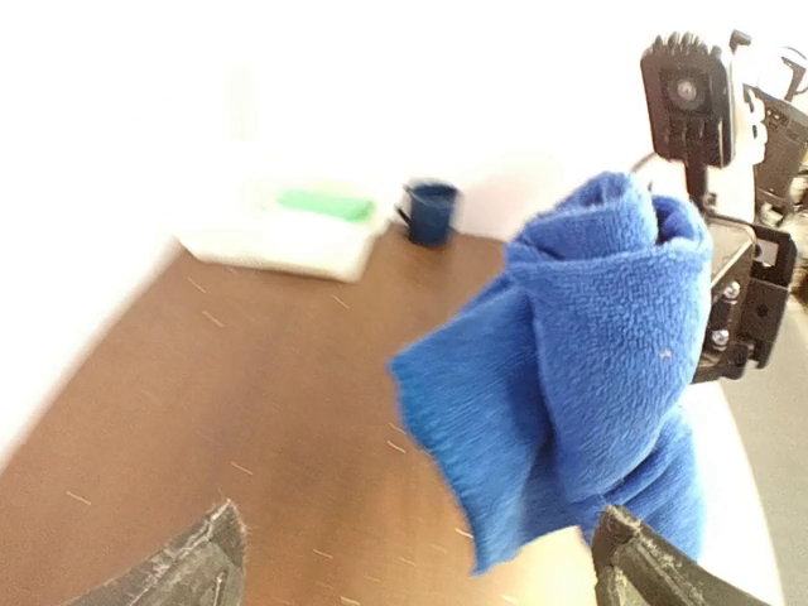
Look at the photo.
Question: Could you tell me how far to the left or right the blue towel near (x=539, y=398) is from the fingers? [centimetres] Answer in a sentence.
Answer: The side-to-side move that centers the gripper on the blue towel near (x=539, y=398) is 3.5 centimetres to the right.

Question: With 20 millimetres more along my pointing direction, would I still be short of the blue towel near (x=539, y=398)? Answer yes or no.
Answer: Yes

